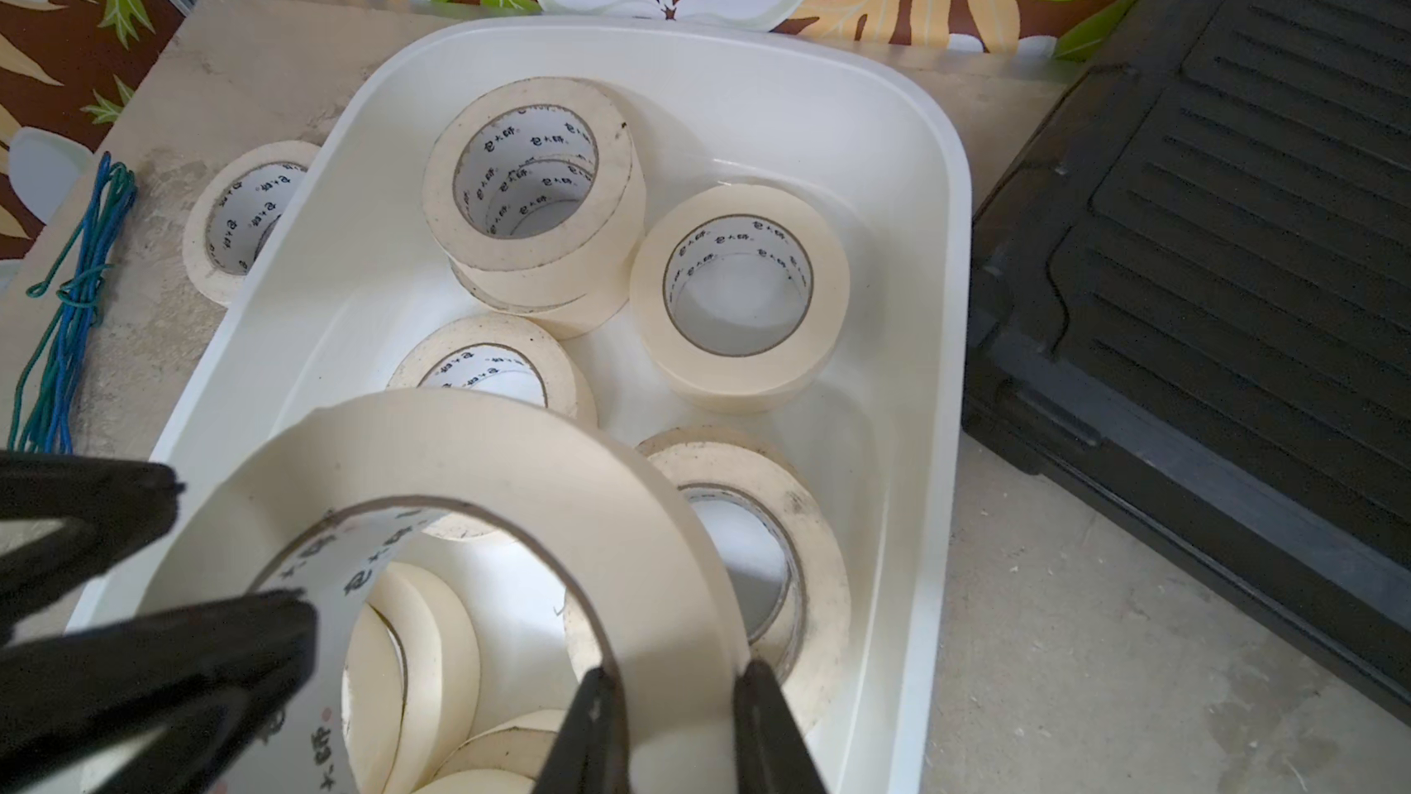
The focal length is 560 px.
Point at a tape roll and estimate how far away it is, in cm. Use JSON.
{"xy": [741, 265], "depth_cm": 34.2}
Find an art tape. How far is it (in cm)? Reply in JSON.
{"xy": [306, 523], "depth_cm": 9.9}
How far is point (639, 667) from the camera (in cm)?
8.6
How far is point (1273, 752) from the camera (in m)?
0.24
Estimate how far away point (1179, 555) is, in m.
0.24
